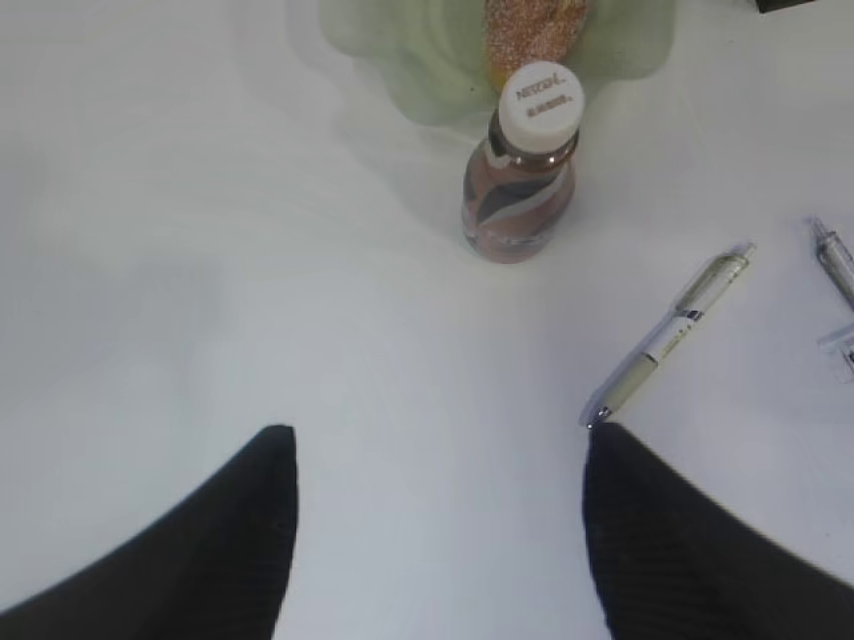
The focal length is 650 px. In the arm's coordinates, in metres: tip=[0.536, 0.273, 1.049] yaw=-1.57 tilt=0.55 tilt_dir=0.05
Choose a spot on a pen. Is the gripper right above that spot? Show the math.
Pen: at (715, 279)
Where the gripper would land: (445, 432)
Offset right in the image ≈ 0.159 m
Offset up in the image ≈ 0.092 m
Image right, in the arm's axes = (cos(yaw), sin(yaw)) = (cos(-1.57), sin(-1.57)) = (0.001, -1.000)
Image up, in the arm's axes = (-sin(yaw), cos(yaw)) = (1.000, 0.001)
Move = offset right * image right + offset up * image up = 0.159 * (0.001, -1.000) + 0.092 * (1.000, 0.001) = (0.092, -0.159) m
Target = tip + move = (0.536, 0.273) + (0.092, -0.159) = (0.628, 0.114) m
Distance to move = sqrt(0.092^2 + (-0.159)^2) = 0.184 m
Lined up (within 0.02 m)? 0.184 >= 0.02, so no
